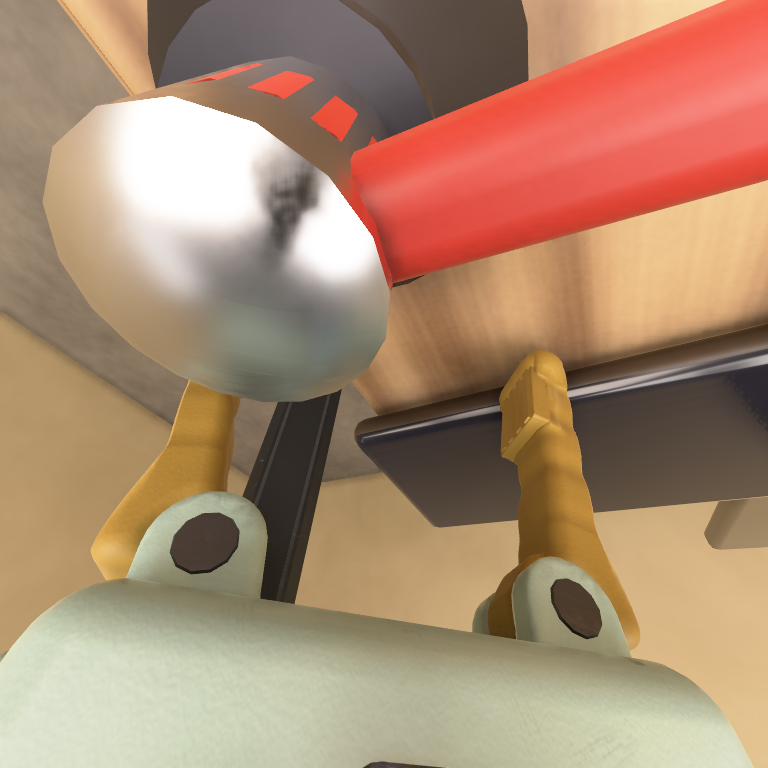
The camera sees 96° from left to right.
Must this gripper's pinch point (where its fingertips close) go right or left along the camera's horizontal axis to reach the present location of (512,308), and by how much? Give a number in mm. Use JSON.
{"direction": "right", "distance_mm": 44}

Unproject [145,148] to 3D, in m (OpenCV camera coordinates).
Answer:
(-0.013, -0.013, 0.019)

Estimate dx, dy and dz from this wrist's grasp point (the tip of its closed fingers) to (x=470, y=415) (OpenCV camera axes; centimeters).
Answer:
(3.4, 3.1, 2.1)

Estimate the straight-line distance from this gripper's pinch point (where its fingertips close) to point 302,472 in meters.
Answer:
0.506

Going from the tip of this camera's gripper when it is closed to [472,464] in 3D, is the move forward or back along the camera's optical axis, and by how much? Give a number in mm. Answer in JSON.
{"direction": "forward", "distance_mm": 47}

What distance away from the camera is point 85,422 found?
4.182 ft

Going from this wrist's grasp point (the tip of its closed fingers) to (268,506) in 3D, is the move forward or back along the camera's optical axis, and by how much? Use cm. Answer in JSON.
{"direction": "forward", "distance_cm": 40.1}

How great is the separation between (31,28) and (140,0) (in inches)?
38.69

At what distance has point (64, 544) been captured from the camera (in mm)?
1137

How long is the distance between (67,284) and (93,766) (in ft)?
4.659

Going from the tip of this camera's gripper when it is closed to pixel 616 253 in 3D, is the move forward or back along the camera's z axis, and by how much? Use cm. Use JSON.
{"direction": "back", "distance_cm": 2.2}

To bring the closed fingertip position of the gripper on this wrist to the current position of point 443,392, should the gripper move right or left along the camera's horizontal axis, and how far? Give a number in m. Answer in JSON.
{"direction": "right", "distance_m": 0.024}

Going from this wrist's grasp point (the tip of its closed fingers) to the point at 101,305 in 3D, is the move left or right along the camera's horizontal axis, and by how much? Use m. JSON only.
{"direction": "left", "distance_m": 0.027}

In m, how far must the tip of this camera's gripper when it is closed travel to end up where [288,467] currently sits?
0.507

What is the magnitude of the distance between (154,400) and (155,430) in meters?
0.150

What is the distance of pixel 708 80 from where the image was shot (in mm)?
18

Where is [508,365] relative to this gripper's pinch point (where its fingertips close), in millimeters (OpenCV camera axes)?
(50, 8, 18)

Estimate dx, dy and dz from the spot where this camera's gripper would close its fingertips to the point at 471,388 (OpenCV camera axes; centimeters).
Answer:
(3.7, 1.9, 3.0)

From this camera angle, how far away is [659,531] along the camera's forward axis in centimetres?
111.5

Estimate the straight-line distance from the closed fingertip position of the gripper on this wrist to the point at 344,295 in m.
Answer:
0.111
